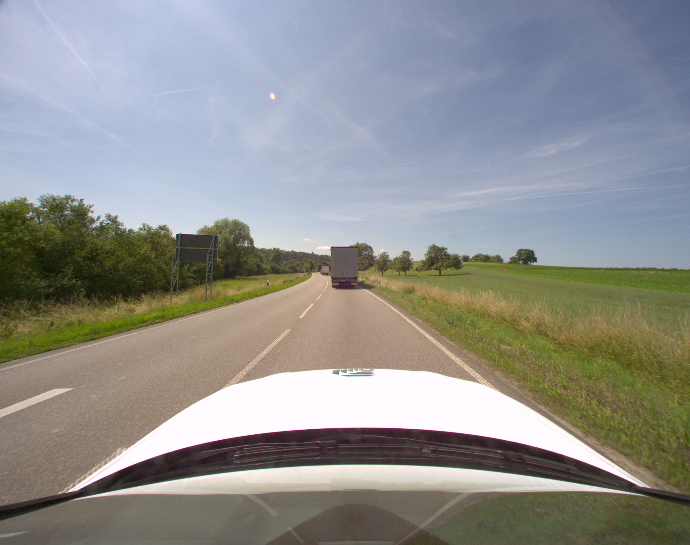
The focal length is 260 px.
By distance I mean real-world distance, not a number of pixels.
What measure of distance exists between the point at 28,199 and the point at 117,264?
16.0 ft

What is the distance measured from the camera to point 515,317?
6.62 m

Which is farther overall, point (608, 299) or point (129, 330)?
point (608, 299)

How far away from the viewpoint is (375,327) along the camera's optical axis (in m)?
7.14

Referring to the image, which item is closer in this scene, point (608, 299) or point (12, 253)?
point (12, 253)

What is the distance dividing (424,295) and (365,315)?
5.89 meters

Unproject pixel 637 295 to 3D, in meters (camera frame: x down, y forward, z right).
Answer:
(1.63, 17.39, 19.36)

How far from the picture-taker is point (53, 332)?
623 centimetres

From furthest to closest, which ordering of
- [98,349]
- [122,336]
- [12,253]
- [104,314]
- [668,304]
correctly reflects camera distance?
[668,304] > [12,253] > [104,314] > [122,336] > [98,349]

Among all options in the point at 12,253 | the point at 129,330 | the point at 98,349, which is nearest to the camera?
the point at 98,349

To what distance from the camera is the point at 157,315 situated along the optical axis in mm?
8770

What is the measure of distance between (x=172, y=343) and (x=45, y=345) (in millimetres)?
2589

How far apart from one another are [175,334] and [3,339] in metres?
3.96

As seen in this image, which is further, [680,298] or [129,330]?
[680,298]

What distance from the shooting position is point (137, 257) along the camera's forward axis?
16358 millimetres

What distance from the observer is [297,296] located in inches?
688

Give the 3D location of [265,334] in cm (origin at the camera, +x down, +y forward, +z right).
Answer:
(157, 645, -211)

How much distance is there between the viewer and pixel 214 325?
7688 mm

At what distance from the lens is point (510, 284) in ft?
95.5

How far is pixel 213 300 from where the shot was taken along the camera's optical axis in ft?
43.8

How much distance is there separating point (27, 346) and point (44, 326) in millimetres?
2477

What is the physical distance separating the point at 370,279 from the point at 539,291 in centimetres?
1754

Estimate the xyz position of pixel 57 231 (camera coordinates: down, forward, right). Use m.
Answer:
(-1.77, 11.57, -13.09)
